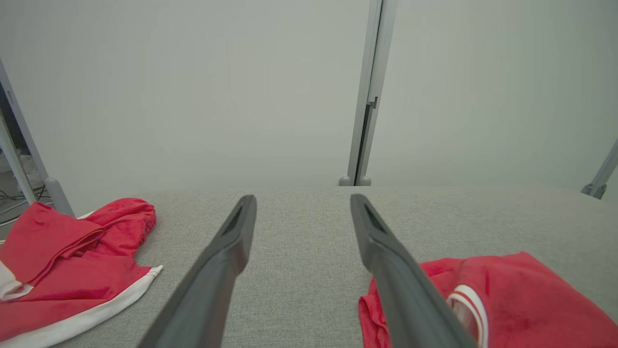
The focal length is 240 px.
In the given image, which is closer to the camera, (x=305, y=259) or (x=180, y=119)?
(x=305, y=259)

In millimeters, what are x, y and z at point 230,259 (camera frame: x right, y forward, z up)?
(-25, 74, -23)

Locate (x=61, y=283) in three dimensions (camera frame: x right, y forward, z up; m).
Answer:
(-0.239, 0.214, -0.094)

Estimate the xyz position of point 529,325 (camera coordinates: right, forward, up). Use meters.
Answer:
(0.177, 0.180, -0.113)

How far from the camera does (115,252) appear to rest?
0.861ft

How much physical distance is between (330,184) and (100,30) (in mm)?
759

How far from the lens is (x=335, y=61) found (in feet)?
2.137

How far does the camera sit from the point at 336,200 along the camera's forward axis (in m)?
0.421

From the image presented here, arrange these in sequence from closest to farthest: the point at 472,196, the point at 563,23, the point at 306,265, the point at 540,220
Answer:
the point at 306,265 < the point at 540,220 < the point at 472,196 < the point at 563,23

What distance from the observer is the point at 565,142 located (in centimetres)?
82.4

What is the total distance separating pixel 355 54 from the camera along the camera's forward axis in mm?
649

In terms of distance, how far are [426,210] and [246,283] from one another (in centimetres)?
30.7

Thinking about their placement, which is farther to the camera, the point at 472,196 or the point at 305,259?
the point at 472,196

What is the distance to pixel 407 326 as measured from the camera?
0.058 meters

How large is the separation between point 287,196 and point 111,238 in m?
0.259

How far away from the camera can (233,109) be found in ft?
2.239

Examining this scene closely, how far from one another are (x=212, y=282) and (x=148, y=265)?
269mm

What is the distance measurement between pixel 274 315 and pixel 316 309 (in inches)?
1.58

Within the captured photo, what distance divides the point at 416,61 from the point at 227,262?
0.779m

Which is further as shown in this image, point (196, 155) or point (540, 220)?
point (196, 155)

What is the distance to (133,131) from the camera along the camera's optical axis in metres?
0.679

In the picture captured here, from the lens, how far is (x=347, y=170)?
0.811 meters

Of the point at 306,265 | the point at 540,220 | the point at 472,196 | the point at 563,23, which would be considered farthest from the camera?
the point at 563,23
